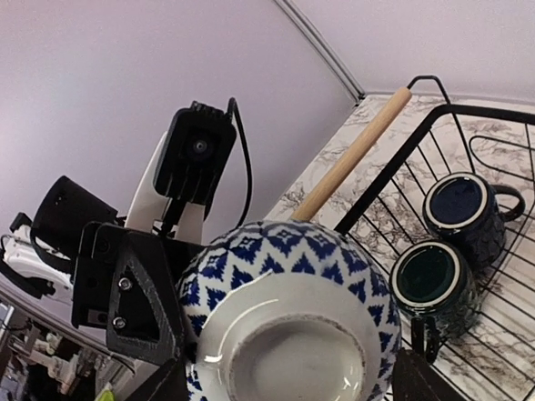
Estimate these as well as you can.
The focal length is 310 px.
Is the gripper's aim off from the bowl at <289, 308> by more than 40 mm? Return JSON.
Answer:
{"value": false}
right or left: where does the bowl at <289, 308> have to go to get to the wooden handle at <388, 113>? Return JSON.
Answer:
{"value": "right"}
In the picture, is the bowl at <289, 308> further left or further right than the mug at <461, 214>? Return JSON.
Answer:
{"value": "left"}
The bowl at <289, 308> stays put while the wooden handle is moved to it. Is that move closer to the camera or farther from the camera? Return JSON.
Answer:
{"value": "closer"}
